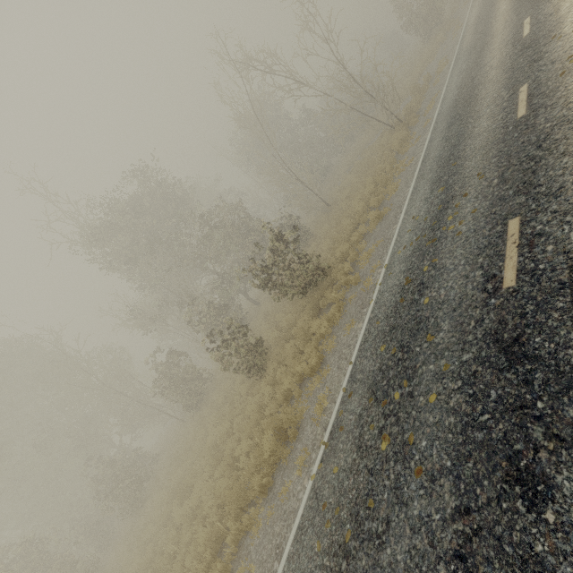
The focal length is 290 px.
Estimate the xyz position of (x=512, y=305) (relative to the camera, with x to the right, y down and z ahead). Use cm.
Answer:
(320, 27, 406)

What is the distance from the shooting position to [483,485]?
313 centimetres

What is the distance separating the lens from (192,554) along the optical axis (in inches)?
330

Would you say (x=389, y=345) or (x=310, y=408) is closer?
(x=389, y=345)

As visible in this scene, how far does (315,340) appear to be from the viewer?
980cm

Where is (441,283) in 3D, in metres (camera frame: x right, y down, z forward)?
(3.07, -0.06, 5.66)

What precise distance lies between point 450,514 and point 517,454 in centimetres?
102

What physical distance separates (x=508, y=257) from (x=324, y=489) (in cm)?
515

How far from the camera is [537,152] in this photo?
5.43 m

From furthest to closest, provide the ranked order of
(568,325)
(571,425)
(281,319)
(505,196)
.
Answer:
(281,319)
(505,196)
(568,325)
(571,425)

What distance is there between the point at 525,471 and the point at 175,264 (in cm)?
1970

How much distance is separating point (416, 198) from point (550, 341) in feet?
22.5

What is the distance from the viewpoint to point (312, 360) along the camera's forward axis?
29.3 feet

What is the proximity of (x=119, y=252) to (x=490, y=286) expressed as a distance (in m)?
21.3

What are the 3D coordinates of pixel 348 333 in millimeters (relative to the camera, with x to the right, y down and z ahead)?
(1788, 1351, 8234)

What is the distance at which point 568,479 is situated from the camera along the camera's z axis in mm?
2604

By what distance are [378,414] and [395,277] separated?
3.62 m

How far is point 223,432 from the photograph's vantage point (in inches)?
481

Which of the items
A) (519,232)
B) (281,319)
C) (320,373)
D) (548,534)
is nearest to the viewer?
(548,534)

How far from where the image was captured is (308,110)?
2823 centimetres

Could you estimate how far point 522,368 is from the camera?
11.4ft

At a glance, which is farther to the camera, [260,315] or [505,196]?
[260,315]

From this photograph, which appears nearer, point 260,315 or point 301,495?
point 301,495
